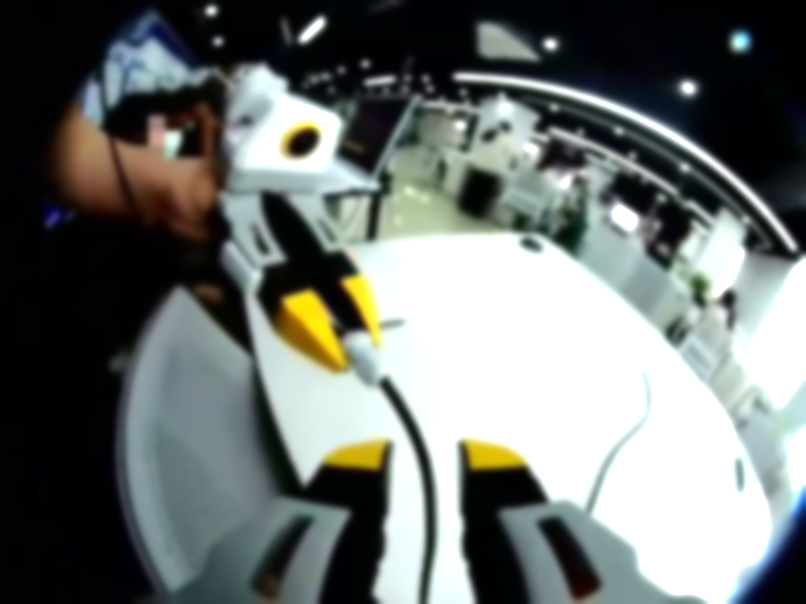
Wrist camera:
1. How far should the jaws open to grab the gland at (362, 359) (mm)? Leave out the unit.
18
